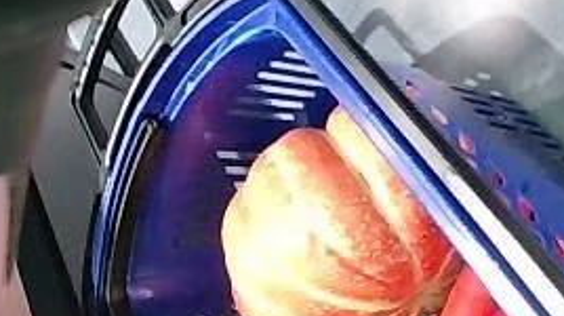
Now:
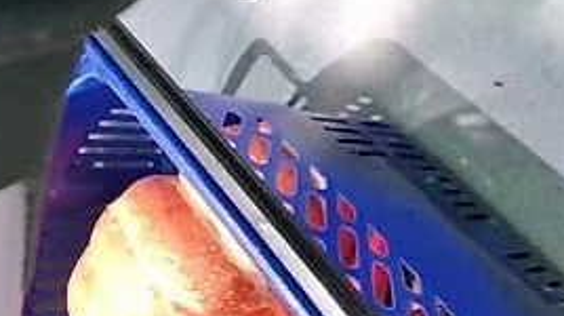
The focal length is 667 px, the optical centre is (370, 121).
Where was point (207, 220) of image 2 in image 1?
[359, 173]
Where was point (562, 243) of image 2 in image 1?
out of view
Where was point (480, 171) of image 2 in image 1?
out of view
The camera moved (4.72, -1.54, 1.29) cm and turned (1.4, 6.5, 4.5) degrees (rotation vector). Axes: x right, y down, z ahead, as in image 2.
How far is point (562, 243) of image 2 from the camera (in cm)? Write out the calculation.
Same point in image 1: out of view, so can't triangulate
Depth ≈ 62.3 cm
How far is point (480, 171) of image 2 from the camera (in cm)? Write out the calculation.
Same point in image 1: out of view, so can't triangulate
Depth ≈ 66.9 cm
